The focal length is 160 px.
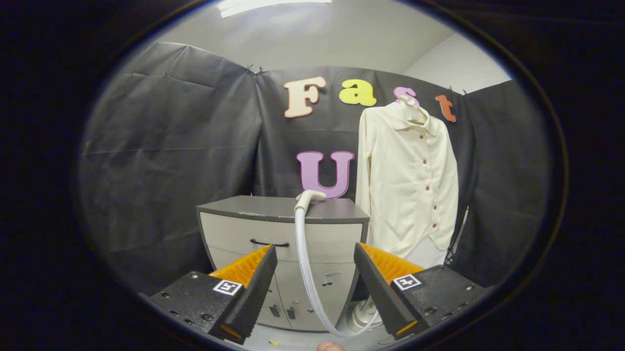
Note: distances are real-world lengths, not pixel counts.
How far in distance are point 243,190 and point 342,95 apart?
88.4cm

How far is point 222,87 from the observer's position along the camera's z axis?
62.7 cm

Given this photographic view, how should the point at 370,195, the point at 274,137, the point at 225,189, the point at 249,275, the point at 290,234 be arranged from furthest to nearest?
the point at 274,137 → the point at 225,189 → the point at 370,195 → the point at 290,234 → the point at 249,275

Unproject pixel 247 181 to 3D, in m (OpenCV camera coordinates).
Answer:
(-0.382, -0.005, 0.835)

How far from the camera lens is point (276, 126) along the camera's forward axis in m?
0.908

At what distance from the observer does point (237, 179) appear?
2.498 ft

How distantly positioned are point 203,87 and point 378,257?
964 millimetres

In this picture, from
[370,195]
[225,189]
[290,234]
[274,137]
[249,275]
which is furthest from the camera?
[274,137]

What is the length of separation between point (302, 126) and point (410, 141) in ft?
2.090

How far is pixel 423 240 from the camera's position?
1.410 feet

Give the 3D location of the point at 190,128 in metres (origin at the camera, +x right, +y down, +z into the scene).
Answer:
(-0.558, -0.270, 0.508)

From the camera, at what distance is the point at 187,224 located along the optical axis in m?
0.490

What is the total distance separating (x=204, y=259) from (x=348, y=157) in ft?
3.161

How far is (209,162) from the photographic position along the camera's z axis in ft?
2.035

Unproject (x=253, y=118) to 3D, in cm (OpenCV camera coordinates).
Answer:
(-38.2, -45.0, 85.9)

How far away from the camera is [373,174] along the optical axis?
1.543ft

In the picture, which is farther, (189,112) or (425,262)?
(189,112)

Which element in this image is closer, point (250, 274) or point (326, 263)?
point (250, 274)

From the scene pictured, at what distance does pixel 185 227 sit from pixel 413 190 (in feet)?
2.906

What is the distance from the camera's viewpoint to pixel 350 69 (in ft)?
2.798

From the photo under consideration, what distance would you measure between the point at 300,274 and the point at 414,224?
1.354 feet

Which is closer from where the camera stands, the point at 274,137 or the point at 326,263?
the point at 326,263

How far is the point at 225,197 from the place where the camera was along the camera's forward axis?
692mm
